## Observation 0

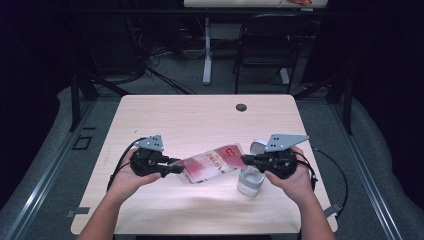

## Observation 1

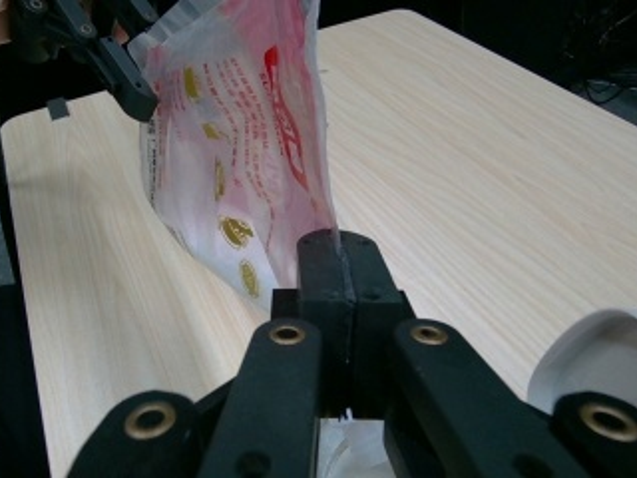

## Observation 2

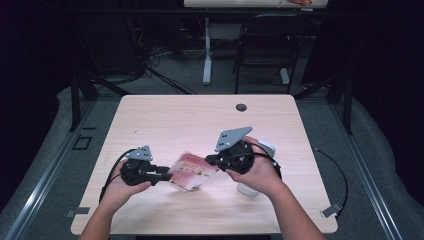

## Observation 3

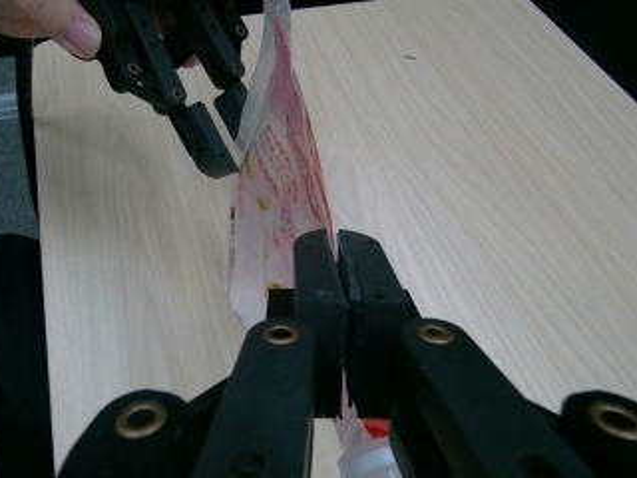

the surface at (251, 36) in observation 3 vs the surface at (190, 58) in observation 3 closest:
the surface at (190, 58) in observation 3
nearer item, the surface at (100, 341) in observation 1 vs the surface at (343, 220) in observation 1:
the surface at (100, 341) in observation 1
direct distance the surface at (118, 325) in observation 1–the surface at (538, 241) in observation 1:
0.34 m
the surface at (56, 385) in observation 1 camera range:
0.28 m
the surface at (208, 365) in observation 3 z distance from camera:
0.28 m
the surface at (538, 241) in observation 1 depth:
0.36 m
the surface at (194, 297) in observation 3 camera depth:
0.30 m
